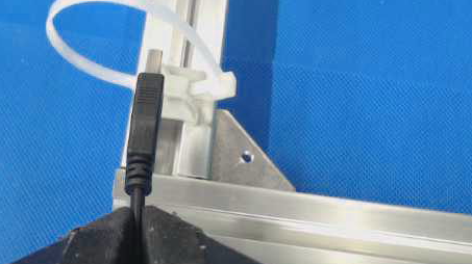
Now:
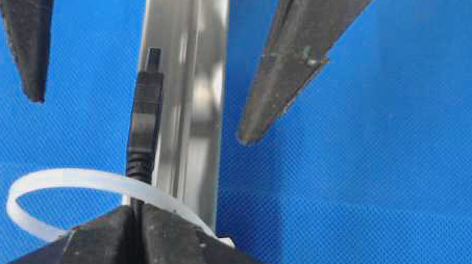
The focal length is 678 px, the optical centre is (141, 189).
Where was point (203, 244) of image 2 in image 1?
on the gripper
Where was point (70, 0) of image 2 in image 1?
out of view
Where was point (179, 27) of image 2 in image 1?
out of view
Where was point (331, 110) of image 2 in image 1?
out of view
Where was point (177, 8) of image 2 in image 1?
out of view
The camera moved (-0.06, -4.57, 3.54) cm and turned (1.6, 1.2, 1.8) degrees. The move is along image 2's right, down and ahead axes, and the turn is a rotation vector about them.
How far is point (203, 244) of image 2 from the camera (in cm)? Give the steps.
Same point in image 1: it moves with the camera, so can't triangulate
Estimated depth ≈ 11.7 cm
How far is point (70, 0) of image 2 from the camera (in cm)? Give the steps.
Same point in image 1: out of view, so can't triangulate
Estimated depth ≈ 27.0 cm
